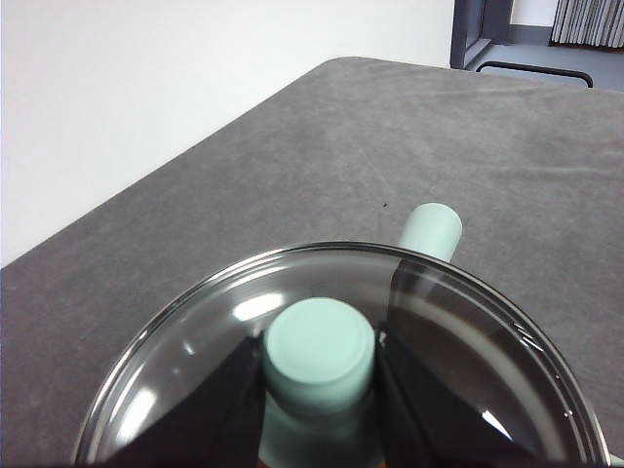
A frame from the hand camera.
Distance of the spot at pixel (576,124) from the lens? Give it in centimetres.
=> 55.1 cm
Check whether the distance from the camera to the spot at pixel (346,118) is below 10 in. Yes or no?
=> No
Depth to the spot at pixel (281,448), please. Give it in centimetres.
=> 11.7 cm
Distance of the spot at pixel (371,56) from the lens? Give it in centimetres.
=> 93.1 cm
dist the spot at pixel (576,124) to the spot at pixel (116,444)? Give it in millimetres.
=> 594 mm
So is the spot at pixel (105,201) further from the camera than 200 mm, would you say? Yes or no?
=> Yes
